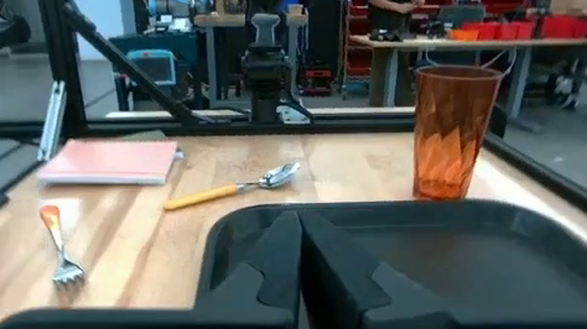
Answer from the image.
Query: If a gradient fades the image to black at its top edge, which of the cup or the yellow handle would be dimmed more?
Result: the cup
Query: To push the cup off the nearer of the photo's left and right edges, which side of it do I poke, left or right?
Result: left
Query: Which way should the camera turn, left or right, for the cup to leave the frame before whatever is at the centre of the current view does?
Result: left
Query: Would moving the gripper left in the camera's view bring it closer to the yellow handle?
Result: yes
